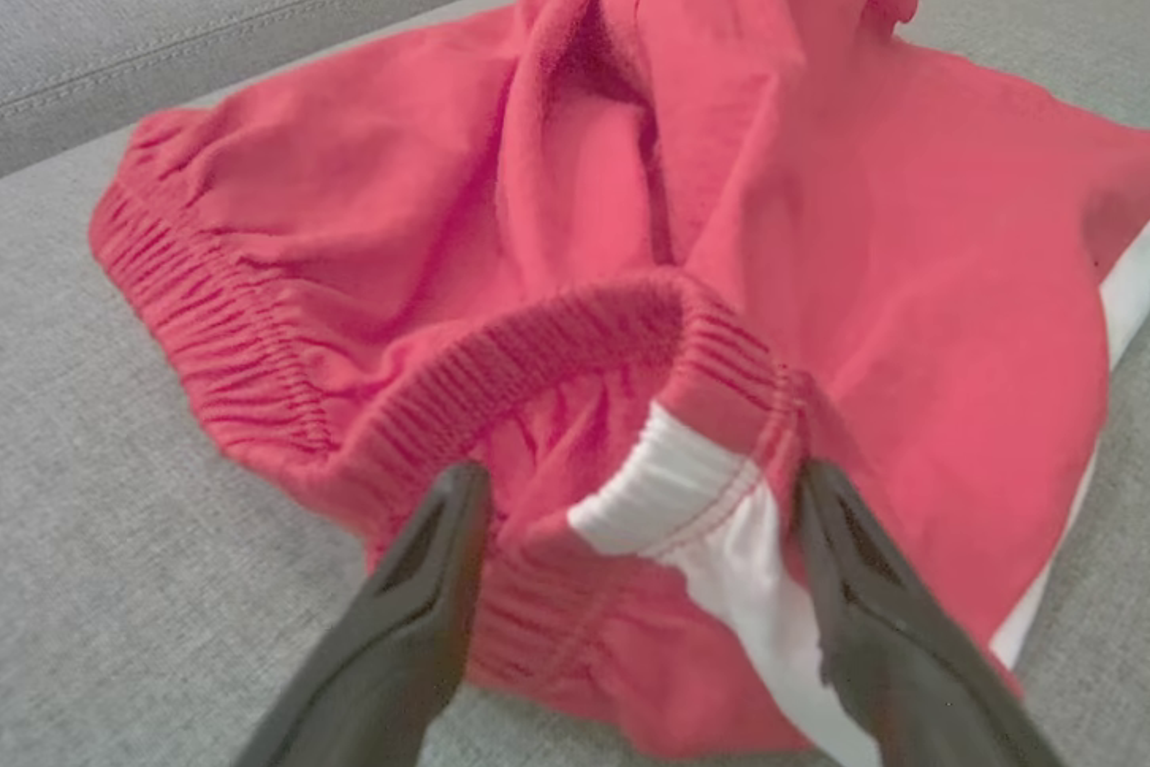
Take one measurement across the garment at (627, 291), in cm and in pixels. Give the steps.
True span ≈ 19.1 cm
Edges: (225, 101), (1074, 503)
Apparent span = √((1074 - 225)² + (503 - 101)²) = 939 px
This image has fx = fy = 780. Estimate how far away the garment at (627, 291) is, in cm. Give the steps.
Distance = focal length · true span / apparent span = 780 · 19.1 / 939 = 15.9 cm
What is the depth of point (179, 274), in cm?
14.6
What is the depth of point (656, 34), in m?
0.178
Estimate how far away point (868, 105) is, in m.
0.228
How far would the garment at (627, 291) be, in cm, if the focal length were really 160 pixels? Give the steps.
Distance = focal length · true span / apparent span = 160 · 19.1 / 939 = 3.3 cm
